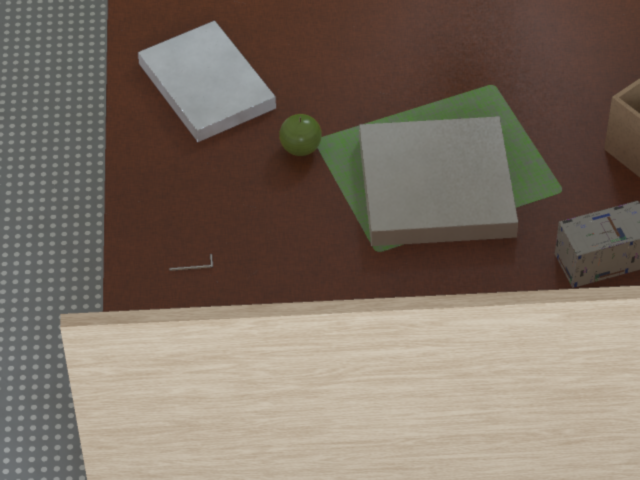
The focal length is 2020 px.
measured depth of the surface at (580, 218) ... 10 feet
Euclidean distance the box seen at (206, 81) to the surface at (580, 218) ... 2 feet
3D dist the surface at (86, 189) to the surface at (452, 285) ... 4 feet
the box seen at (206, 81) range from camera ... 11 feet
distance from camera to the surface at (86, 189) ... 13 feet
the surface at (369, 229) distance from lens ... 10 feet
